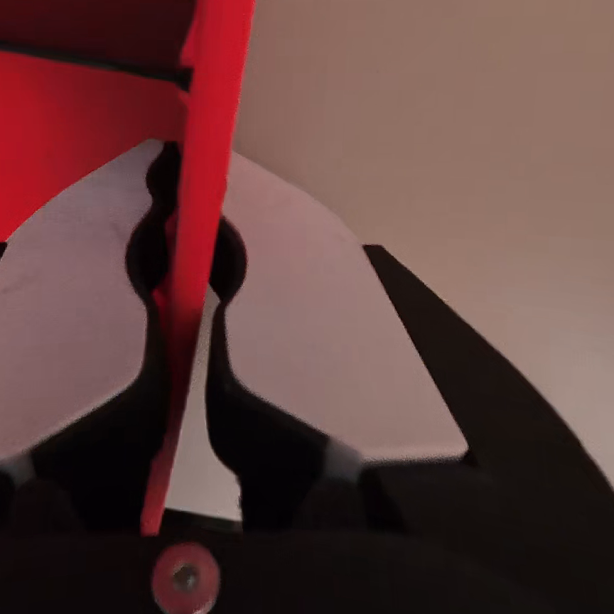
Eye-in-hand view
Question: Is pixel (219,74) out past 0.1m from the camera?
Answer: No

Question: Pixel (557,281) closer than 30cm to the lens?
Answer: Yes

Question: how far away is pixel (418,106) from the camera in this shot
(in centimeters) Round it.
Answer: Pixel (418,106) sits about 17cm away.

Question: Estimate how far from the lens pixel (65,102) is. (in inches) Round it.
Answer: 6in or so.

